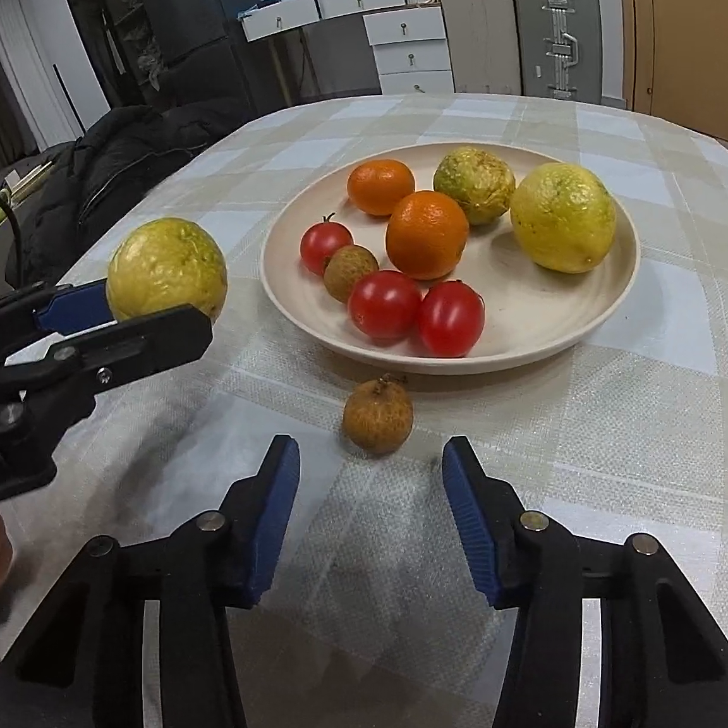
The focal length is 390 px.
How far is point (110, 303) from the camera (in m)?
0.118
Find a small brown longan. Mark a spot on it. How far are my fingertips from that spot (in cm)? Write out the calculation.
Where the fingertips would meet: pixel (371, 460), depth: about 12.9 cm
Small brown longan: pixel (378, 416), depth: about 12.9 cm
Ahead = object depth - fingertip depth = 12.9 - 12.9 = 0.0 cm
Right of the fingertips: about 0.2 cm
Down from the fingertips: about -1.5 cm
Straight-line distance = sqrt(ahead^2 + right^2 + down^2) = sqrt(0.0^2 + 0.2^2 + (-1.5)^2) = 1.5 cm
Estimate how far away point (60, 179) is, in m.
0.544
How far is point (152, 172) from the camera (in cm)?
67.3
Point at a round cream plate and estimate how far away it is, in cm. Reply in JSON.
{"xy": [540, 308], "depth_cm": 16.8}
